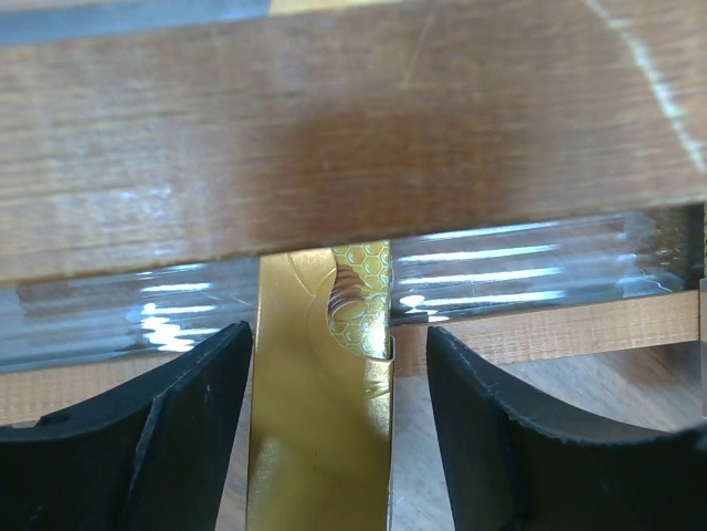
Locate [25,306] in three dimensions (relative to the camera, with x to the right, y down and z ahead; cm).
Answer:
(-14.9, 1.7, 19.0)

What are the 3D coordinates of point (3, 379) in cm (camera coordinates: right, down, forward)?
(-14.1, 4.4, 16.8)

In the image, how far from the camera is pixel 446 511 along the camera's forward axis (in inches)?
7.46

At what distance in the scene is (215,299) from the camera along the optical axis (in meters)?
0.19

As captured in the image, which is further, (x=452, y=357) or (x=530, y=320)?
(x=530, y=320)

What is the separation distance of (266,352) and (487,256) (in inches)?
4.37

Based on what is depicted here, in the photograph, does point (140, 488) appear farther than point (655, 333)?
No

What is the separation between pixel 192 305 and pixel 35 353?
0.238 ft

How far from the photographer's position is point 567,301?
7.13 inches

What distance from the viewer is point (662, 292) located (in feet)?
0.57

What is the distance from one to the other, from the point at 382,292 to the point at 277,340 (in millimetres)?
29

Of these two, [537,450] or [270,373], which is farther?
[270,373]

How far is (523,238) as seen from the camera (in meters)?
0.18

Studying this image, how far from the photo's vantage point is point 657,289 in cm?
18.1

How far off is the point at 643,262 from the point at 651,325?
2.9cm

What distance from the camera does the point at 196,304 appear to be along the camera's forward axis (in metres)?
0.19

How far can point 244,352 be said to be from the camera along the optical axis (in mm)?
143

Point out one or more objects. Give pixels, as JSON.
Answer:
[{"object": "shelf rail", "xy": [331, 122]}]
